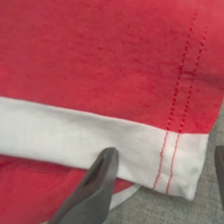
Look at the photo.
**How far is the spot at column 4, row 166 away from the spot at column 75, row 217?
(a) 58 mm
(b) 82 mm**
(a) 58 mm

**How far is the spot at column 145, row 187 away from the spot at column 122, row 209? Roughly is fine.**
15 mm

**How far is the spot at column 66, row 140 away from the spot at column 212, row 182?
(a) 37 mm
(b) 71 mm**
(b) 71 mm

